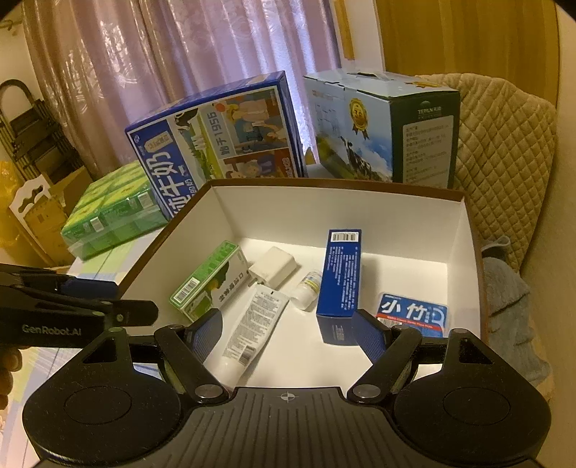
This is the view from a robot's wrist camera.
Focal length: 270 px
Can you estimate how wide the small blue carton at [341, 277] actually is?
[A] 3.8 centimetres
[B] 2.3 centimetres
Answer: A
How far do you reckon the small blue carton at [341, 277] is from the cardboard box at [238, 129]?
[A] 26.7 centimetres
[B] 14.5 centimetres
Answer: A
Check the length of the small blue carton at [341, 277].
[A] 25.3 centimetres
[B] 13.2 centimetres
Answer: B
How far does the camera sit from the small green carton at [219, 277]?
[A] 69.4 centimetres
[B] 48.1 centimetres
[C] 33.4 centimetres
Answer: C
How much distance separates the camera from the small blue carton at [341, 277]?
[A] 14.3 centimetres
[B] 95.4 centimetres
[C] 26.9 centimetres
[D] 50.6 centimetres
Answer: C
